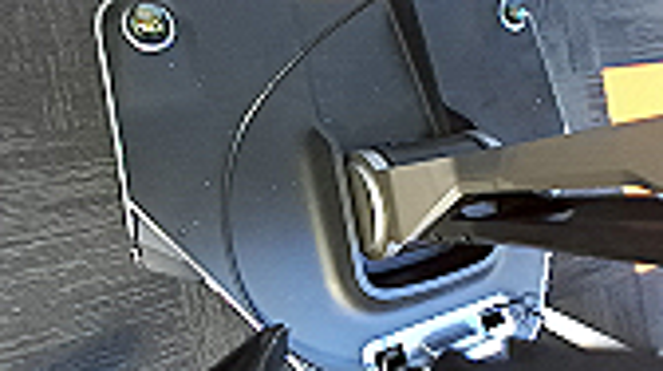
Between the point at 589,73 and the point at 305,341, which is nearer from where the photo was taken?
the point at 305,341

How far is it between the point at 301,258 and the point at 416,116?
0.911 feet

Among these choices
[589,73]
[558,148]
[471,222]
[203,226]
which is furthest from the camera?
[589,73]

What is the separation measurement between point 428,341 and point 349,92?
1.147ft

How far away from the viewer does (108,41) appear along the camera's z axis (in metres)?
0.385

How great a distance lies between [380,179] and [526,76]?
0.396 meters

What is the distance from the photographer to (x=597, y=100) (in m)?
1.050

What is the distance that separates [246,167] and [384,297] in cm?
22.1

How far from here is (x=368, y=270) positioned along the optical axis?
0.475 meters

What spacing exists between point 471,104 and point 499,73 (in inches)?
3.37

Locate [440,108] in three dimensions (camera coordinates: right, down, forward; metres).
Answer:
(0.167, -0.128, 0.520)

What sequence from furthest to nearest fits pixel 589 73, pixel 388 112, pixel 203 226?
pixel 589 73, pixel 388 112, pixel 203 226

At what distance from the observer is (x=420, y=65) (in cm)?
54.0

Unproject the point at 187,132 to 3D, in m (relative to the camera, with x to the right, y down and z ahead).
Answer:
(-0.156, -0.071, 0.398)

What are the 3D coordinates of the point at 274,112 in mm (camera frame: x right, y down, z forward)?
(-64, -101, 433)

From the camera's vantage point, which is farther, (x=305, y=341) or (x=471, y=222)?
(x=305, y=341)

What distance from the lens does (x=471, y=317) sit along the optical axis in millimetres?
473

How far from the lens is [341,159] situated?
40.2cm

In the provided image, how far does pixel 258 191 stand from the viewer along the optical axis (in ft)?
1.349

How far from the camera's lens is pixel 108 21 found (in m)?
0.387

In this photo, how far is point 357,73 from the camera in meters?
0.518

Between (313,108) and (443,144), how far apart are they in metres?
0.165

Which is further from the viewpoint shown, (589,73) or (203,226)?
(589,73)
